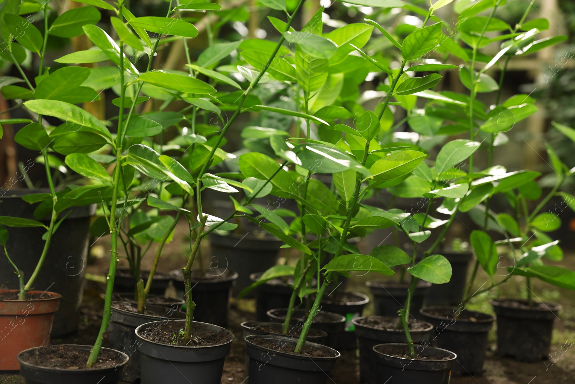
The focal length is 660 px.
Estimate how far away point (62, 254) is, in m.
1.171
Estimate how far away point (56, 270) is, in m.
1.166
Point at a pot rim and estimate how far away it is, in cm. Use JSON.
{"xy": [74, 371], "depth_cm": 80.3}
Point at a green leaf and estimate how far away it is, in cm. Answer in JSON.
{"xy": [69, 115], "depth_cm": 82.1}
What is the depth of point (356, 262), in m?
0.904
